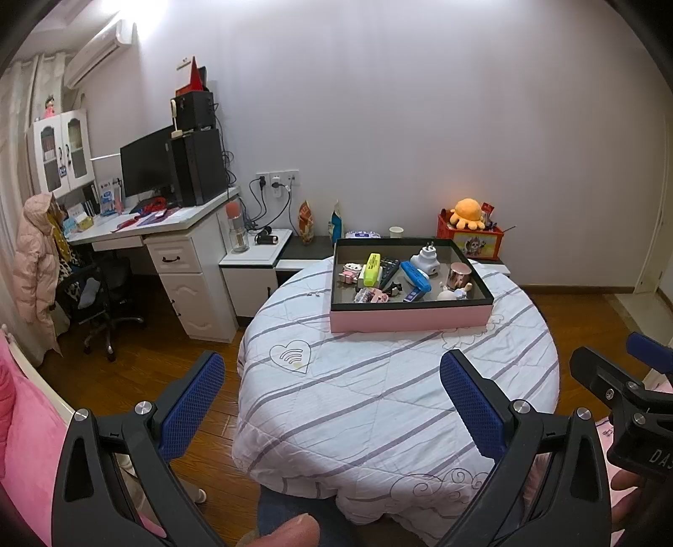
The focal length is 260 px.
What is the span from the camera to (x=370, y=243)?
0.59 metres

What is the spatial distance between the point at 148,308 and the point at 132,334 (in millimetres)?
284

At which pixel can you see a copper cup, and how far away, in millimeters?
(457, 276), 459 millimeters

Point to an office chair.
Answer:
[101, 295]

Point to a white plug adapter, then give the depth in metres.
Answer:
(426,258), 0.528 metres

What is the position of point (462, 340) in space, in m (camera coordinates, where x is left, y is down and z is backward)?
(-0.221, 0.105, -0.384)

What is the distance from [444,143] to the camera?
44.85 inches

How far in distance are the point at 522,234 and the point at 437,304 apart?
4.780 feet

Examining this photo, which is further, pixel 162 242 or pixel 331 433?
pixel 162 242

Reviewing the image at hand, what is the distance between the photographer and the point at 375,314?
40.0 centimetres

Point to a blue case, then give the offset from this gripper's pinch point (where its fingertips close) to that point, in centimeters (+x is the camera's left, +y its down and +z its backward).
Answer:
(415,276), offset (-16.5, -3.6, -35.2)

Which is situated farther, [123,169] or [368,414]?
[123,169]

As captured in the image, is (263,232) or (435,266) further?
(263,232)

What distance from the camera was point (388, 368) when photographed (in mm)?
355

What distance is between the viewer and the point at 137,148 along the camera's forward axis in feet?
3.72

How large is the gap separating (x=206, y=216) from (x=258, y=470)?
1.11 metres

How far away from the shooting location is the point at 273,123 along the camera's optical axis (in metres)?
1.19

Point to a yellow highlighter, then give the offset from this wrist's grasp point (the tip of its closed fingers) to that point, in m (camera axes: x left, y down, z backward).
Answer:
[371, 268], offset (-0.076, -0.050, -0.345)

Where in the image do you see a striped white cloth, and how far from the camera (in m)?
[379,391], 0.322 m

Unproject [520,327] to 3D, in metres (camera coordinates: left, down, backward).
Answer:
(-0.357, 0.095, -0.383)

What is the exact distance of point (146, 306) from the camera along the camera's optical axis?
1672 millimetres

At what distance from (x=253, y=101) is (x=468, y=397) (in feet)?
4.97

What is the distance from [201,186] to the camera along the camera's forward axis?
109.5 cm
